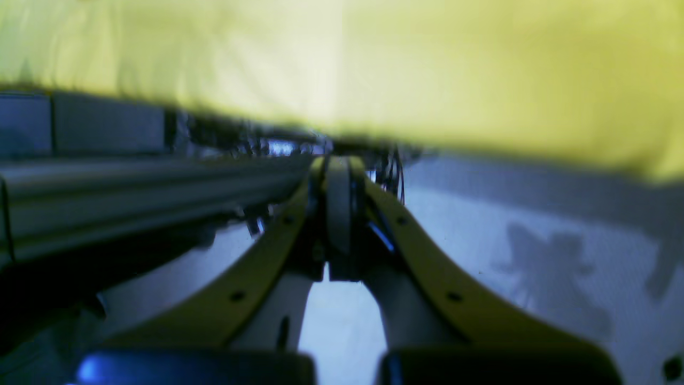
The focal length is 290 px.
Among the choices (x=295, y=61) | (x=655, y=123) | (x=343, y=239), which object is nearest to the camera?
(x=343, y=239)

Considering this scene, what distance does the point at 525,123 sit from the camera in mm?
163

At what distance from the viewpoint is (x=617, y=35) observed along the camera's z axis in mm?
142

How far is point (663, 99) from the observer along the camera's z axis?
0.14 metres

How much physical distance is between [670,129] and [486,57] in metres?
0.09

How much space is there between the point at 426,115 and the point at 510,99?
0.151 feet

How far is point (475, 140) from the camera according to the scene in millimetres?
175

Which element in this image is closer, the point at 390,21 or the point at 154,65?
the point at 390,21

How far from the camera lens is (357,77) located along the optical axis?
0.642 ft

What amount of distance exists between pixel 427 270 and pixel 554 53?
156 mm

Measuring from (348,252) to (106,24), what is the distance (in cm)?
35.5

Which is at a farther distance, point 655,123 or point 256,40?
point 256,40

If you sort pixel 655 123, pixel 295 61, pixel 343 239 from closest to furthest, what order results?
pixel 343 239 < pixel 655 123 < pixel 295 61

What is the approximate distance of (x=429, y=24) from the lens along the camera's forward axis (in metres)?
0.17

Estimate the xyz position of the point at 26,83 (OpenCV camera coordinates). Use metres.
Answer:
(-0.404, -0.140, 0.367)

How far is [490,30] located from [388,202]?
134mm

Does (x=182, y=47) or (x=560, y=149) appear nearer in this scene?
(x=560, y=149)

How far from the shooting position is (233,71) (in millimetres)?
234

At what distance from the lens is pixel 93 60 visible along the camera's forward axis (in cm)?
30.1

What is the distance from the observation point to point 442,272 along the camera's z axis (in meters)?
0.07

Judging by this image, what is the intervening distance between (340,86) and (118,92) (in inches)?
9.68

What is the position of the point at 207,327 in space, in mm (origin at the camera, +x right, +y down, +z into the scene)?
(-23, 23, 49)

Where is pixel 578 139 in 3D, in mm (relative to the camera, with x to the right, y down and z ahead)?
(126, -28, 155)
